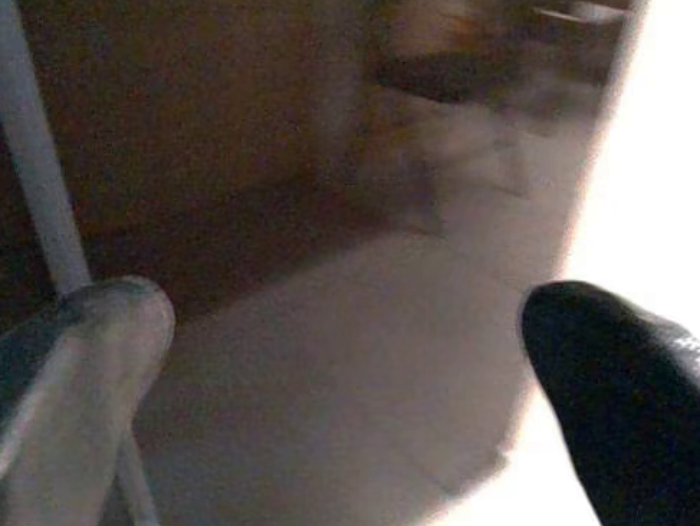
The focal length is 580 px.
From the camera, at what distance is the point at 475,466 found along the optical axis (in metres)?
0.884

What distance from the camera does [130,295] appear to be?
0.287 ft

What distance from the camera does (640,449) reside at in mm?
75

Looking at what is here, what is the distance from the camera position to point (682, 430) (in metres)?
0.069

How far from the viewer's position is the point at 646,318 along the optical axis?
83 millimetres

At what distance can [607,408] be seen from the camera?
81 mm

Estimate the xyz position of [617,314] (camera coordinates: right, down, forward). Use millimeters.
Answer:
(38, 7, 85)

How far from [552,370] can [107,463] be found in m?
0.066

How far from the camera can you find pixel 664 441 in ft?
0.233

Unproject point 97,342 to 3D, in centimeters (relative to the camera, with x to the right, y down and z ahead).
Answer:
(-3.3, 1.1, 7.4)

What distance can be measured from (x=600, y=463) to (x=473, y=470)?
0.867 metres

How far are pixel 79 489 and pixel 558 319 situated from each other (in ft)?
0.233

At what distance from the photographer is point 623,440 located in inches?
3.07

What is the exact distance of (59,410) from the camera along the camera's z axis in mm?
65

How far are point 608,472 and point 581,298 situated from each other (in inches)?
0.99

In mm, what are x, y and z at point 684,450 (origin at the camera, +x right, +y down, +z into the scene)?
(38, 21, 68)
